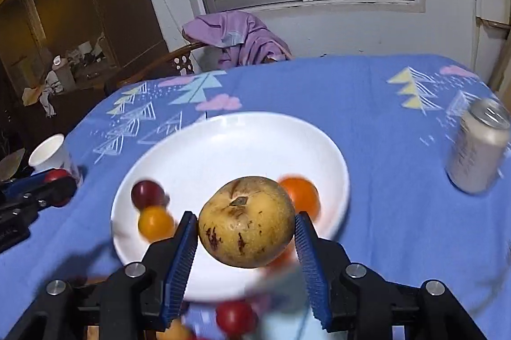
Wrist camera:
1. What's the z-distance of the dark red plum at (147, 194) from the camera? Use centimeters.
Approx. 28 cm.
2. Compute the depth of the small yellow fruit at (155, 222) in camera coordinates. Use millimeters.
Approx. 246 mm.
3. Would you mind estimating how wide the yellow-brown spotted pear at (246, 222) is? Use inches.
Approx. 2 in.
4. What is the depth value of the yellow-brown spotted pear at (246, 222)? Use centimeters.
Approx. 11 cm.
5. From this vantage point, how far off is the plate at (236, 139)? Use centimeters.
Approx. 37 cm.
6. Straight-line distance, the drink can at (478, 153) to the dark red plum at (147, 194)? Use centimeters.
Approx. 34 cm.
